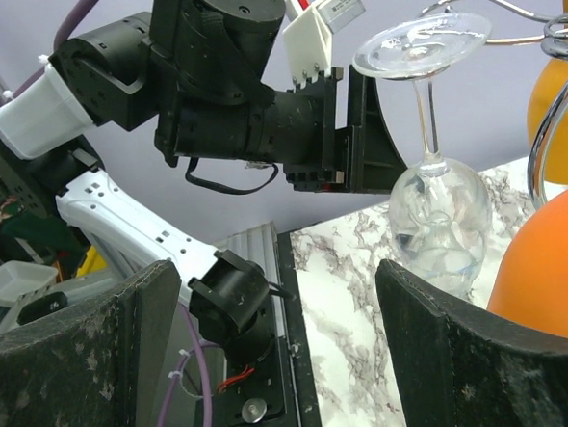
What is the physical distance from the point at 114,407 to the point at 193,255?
1.087ft

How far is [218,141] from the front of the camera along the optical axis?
10.53 inches

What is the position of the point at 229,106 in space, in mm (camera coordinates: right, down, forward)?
(-37, -72, 257)

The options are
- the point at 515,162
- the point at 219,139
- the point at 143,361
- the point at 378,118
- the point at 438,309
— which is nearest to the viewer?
the point at 438,309

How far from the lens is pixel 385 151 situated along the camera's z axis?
30.3 centimetres

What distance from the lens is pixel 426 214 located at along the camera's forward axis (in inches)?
10.11

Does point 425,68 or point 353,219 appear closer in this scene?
point 425,68

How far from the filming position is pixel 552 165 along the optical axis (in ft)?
1.123

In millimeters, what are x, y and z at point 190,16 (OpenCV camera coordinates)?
(-51, -106, 206)

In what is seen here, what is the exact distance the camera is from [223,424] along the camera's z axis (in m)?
0.427

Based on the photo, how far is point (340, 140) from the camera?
0.946 ft

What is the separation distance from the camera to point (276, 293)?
531 millimetres

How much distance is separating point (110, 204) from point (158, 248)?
0.239ft

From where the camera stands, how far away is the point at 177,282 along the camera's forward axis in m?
0.150

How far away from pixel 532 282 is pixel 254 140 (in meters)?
0.192

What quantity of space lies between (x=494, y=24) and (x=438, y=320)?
0.675 m

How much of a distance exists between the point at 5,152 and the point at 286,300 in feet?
1.289

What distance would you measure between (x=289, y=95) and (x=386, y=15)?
1.272ft

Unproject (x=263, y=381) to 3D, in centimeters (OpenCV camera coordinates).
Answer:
(-2.5, 20.2, 45.1)

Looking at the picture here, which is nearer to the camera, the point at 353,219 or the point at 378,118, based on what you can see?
the point at 378,118

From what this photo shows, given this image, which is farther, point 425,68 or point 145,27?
point 145,27

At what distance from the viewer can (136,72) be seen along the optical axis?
26.0 cm

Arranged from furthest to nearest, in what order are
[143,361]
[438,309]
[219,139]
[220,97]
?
1. [219,139]
2. [220,97]
3. [143,361]
4. [438,309]
